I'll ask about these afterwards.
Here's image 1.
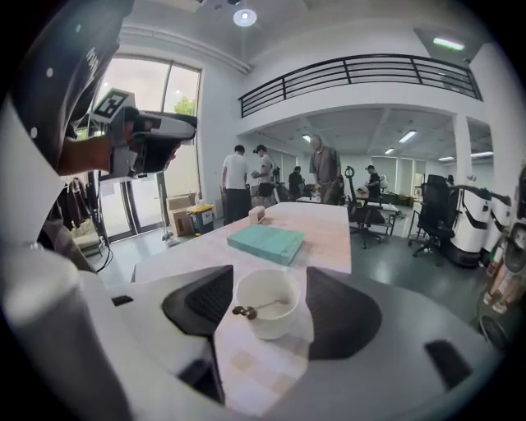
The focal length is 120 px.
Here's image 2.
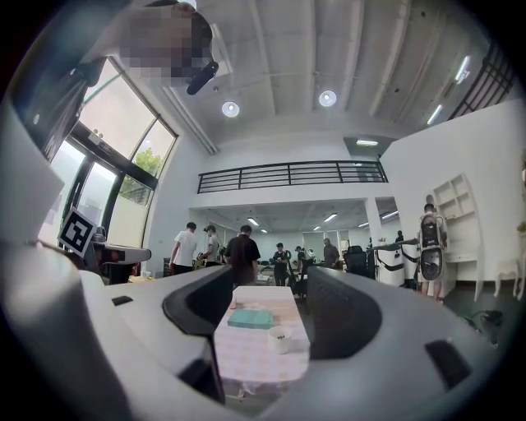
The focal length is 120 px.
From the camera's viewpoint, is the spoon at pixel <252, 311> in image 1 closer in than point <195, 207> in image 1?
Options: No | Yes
Yes
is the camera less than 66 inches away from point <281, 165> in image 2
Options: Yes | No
No
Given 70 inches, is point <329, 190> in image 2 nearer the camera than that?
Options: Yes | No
No
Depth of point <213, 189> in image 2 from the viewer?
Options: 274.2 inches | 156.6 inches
156.6 inches
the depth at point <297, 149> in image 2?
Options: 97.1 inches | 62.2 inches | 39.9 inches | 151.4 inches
151.4 inches
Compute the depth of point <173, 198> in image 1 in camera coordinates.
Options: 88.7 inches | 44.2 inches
88.7 inches
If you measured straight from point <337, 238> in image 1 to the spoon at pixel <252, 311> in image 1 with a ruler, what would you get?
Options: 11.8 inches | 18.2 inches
18.2 inches
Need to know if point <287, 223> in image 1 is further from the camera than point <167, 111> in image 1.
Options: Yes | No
No
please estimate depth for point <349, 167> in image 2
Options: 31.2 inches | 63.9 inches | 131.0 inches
131.0 inches
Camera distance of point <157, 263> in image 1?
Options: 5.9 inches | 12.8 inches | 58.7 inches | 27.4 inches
12.8 inches
